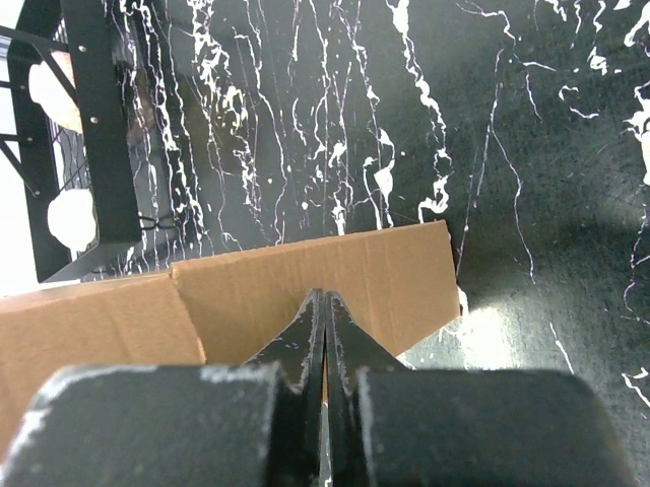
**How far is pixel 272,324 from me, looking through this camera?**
0.133 m

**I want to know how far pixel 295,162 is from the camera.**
0.335 m

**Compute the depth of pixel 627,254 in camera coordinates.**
0.190 m

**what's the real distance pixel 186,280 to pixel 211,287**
0.008 m

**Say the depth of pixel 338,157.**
0.303 m

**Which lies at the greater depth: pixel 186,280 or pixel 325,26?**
pixel 325,26

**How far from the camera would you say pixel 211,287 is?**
0.118 m

